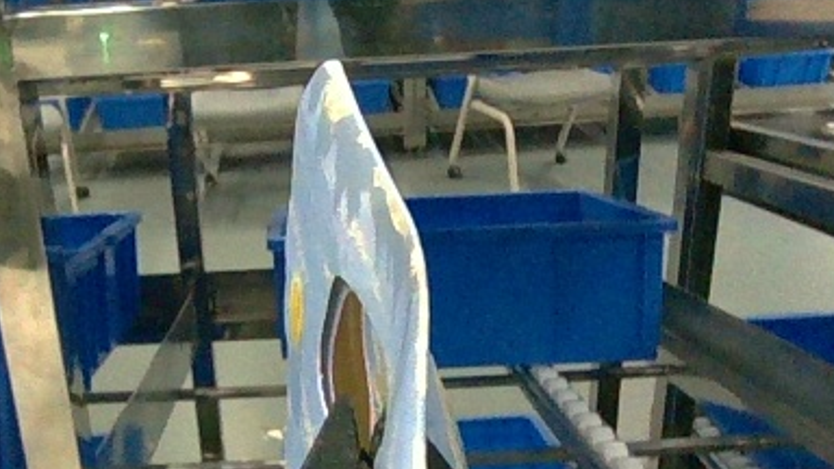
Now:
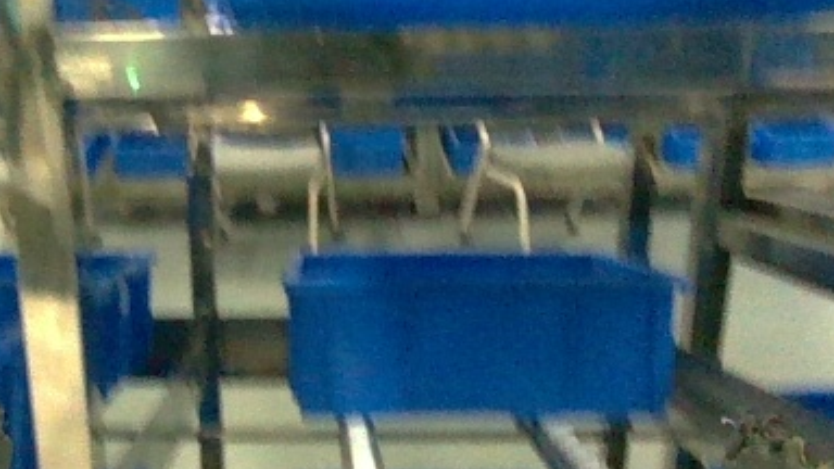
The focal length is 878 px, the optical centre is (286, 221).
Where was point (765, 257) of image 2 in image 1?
[753, 191]
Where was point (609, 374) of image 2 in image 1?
[598, 315]
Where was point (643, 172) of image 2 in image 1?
[629, 107]
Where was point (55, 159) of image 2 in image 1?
[15, 140]
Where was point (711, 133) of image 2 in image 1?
[697, 66]
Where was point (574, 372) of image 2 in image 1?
[563, 314]
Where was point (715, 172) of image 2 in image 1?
[701, 104]
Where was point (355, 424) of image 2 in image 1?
hidden
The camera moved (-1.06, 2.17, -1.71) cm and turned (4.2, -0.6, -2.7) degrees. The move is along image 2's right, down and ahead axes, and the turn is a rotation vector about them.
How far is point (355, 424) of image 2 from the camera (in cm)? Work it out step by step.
Match in image 1: hidden, so can't triangulate
Depth ≈ 103.2 cm
